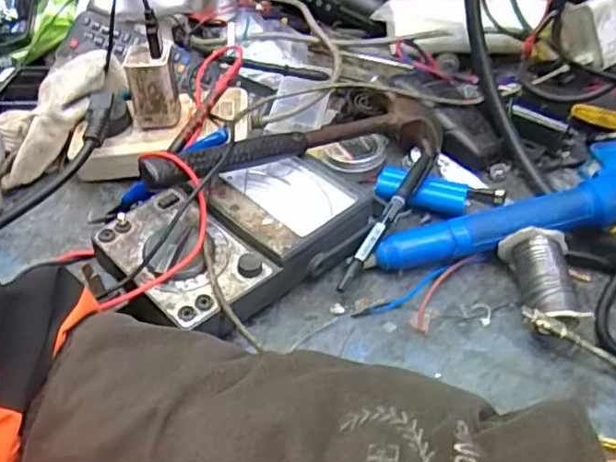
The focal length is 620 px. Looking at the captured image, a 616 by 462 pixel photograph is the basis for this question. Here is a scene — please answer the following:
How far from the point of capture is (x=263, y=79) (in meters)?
0.569

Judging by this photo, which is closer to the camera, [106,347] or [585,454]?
[585,454]

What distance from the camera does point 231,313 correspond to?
0.370m

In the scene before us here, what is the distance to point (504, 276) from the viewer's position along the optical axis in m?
0.455

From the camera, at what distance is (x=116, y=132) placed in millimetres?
503

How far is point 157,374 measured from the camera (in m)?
0.270

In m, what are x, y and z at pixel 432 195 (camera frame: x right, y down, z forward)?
(0.093, -0.026, 0.486)

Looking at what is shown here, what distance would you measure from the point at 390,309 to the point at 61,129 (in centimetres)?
30.5

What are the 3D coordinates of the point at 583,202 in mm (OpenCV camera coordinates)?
(183, -19, 443)

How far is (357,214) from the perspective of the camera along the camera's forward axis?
44.4 centimetres

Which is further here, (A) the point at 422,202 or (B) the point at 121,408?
(A) the point at 422,202

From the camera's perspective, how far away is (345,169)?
0.512 metres

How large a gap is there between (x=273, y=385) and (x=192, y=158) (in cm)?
19.6

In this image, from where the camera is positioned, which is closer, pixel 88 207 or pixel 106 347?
pixel 106 347

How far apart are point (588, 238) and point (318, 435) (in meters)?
0.293

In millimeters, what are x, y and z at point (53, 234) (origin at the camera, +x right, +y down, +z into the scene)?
(-198, 3, 465)

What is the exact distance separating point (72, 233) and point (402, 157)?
0.279 m

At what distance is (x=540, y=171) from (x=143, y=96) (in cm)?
32.8

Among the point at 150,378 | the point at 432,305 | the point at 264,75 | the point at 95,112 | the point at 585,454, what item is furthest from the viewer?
the point at 264,75

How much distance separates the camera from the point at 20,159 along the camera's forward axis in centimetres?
49.2

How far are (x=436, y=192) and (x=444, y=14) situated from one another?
8.72 inches

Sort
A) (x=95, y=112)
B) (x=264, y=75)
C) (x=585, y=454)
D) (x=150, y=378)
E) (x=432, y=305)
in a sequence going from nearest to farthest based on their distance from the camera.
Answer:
1. (x=585, y=454)
2. (x=150, y=378)
3. (x=432, y=305)
4. (x=95, y=112)
5. (x=264, y=75)

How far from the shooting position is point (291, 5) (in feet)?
2.218
